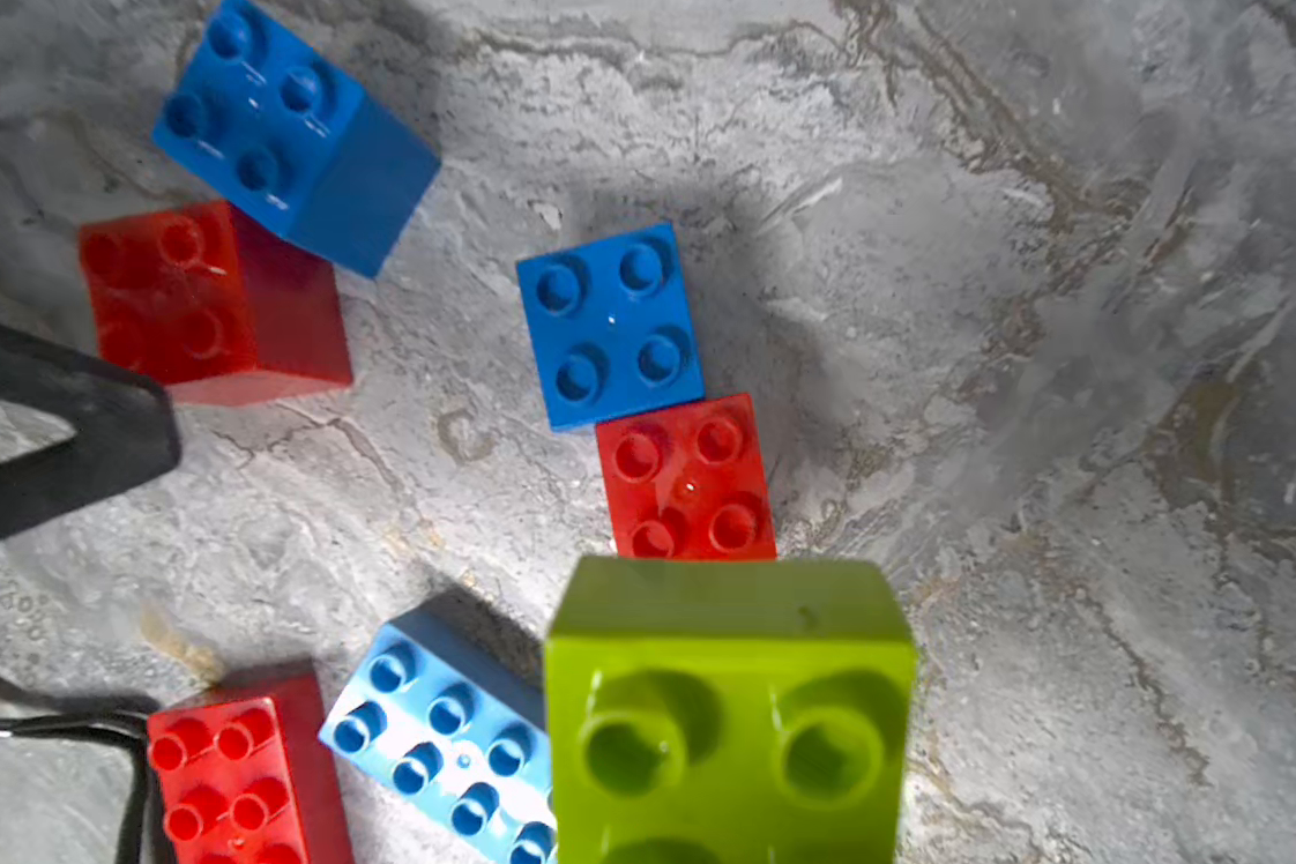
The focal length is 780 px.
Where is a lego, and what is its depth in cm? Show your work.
Position in the image: (283, 134)
Opposite edges: (244, 211), (346, 74)
Apparent size = sqrt((346 - 244)**2 + (211 - 74)**2) = 171 px
Actual size ~ 3.2 cm
Distance from the camera = focal length * actual size / apparent size = 780 * 3.2 / 171 = 14.6 cm
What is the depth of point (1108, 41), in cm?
17.9
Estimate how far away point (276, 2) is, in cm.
18.4
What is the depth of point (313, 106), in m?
0.146
